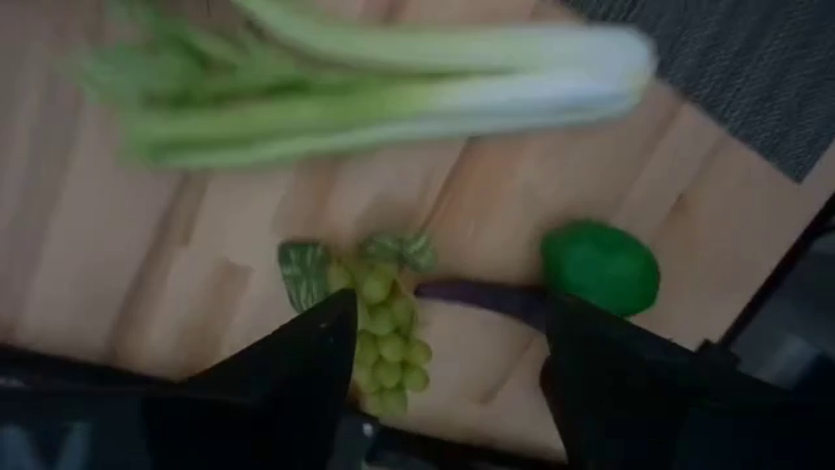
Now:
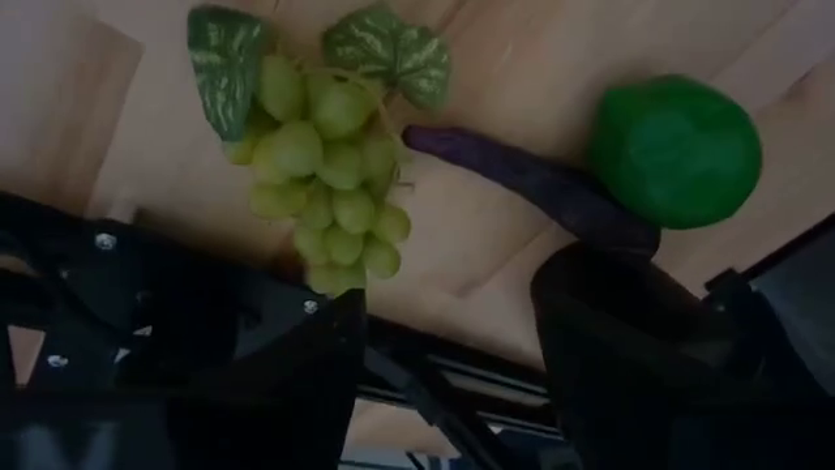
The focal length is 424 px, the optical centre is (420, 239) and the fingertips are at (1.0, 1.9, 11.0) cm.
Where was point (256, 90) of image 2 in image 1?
[326, 288]
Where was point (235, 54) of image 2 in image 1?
[309, 267]
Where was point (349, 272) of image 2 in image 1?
[393, 391]
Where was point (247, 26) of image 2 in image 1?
[312, 247]
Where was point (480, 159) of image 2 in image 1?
[470, 296]
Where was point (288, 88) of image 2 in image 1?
[344, 282]
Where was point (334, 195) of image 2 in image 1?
[377, 339]
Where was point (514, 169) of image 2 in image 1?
[495, 297]
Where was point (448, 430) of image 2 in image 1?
out of view
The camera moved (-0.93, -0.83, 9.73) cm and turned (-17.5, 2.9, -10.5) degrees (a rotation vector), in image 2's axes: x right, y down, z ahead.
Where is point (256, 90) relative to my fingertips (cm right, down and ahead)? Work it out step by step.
In image 1: (326, 288)
Lens distortion: small
Without the rotation = (326, 288) rotated by (17.5, -2.9, 10.5) degrees = (306, 137)
Shift in x = 306 − 256 = 50 px
Pixels from centre = 306 − 420 = -114 px
Depth = (focal length × move right − pixels from centre × move ahead) / shift = (424 × (-0.93) − (-114) × 9.73) / 50 = (-394.32 − (-1109.22)) / 50 = 714.9 / 50 = 14.3 cm
Right of the camera = (x − centre x) × depth / focal length = (256 − 420) × 14.3 / 424 = -5.5 cm
Down from the camera = (y − centre y) × depth / focal length = (90 − 239) × 14.3 / 424 = -5.0 cm
From the fingertips = (right, down, depth) − fingertips = (-5.5, -5.0, 14.3) − (1.0, 1.9, 11.0) = (-6.5, -6.9, 3.3) cm
Would closing now pinch that exact spot? no
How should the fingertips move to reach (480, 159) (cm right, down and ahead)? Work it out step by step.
In image 1: (470, 296)
Lens distortion: small
Without the rotation = (470, 296) rotated by (17.5, -2.9, 10.5) degrees = (449, 172)
Shift in x = 449 − 480 = -31 px
Pixels from centre = 449 − 420 = 29 px
Depth = (focal length × move right − pixels from centre × move ahead) / shift = (424 × (-0.93) − 29 × 9.73) / (-31) = (-394.32 − 282.17) / (-31) = -676.49 / (-31) = 21.8 cm
Right of the camera = (x − centre x) × depth / focal length = (480 − 420) × 21.8 / 424 = 3.1 cm
Down from the camera = (y − centre y) × depth / focal length = (159 − 239) × 21.8 / 424 = -4.1 cm
From the fingertips = (right, down, depth) − fingertips = (3.1, -4.1, 21.8) − (1.0, 1.9, 11.0) = (2.1, -6.0, 10.8) cm
Would closing now pinch that exact spot? no
